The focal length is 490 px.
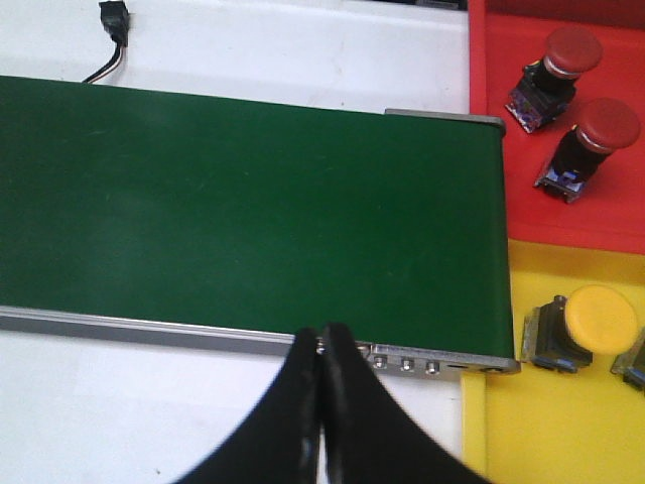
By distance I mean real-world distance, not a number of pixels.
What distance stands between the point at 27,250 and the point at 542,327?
0.31 m

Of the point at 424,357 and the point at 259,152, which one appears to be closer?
the point at 424,357

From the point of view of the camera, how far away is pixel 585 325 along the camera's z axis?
0.858 feet

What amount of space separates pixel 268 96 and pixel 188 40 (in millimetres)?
90

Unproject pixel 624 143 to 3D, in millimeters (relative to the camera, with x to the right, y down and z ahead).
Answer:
(189, -54, 310)

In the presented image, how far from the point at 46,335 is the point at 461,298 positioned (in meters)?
0.26

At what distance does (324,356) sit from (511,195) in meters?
0.32

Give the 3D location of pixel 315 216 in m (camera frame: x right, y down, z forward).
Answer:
(-0.002, -0.008, 0.293)

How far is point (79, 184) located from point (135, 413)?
145 mm

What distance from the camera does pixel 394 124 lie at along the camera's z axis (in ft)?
1.05

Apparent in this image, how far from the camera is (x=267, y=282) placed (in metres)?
0.28

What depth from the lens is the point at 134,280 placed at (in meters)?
0.27

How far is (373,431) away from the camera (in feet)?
0.24

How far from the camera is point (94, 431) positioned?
306 mm

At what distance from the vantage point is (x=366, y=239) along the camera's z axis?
288 mm

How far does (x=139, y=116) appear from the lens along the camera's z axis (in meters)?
0.32

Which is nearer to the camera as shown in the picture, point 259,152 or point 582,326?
point 582,326

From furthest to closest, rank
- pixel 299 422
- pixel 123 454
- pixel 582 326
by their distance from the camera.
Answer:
1. pixel 123 454
2. pixel 582 326
3. pixel 299 422

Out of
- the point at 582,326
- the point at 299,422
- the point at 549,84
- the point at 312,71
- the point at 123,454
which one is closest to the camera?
the point at 299,422

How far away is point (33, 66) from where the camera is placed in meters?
0.42

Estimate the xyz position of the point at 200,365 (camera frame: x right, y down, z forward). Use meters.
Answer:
(-0.077, 0.088, 0.324)

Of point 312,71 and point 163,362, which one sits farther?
point 312,71

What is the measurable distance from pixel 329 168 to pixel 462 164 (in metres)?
0.08
